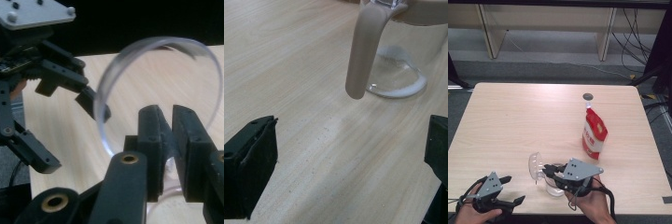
The spot at pixel (98, 138) appears at a camera distance of twelve inches.
The spot at pixel (41, 59) sits nine inches from the camera.
From where the picture was taken, the spot at pixel (79, 165) is about eleven inches away.
